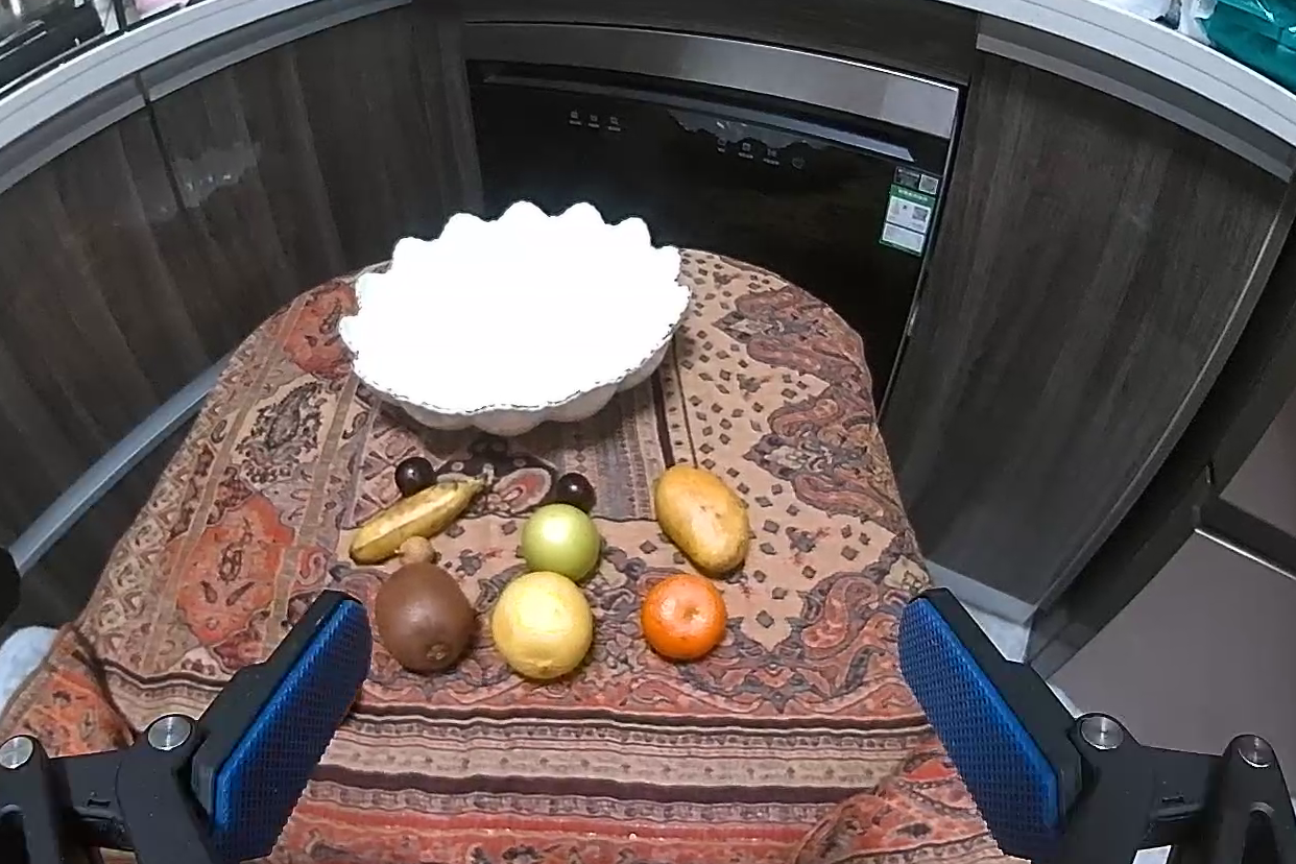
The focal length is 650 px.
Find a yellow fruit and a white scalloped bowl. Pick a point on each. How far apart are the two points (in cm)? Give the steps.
Yellow fruit: pixel (540, 623), depth ≈ 31.8 cm
White scalloped bowl: pixel (517, 321), depth ≈ 57.6 cm
Difference across the image ≈ 19.7 cm
Depth difference = 57.6 - 31.8 = 25.8 cm
Distance = √(difference across the image² + depth difference²) = √(19.7² + 25.8²) = 32.5 cm
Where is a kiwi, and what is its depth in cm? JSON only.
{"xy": [424, 618], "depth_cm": 32.3}
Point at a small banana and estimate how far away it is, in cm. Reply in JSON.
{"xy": [424, 514], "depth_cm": 40.5}
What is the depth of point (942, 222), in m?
0.55
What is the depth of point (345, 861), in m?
0.26
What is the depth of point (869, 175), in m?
0.56
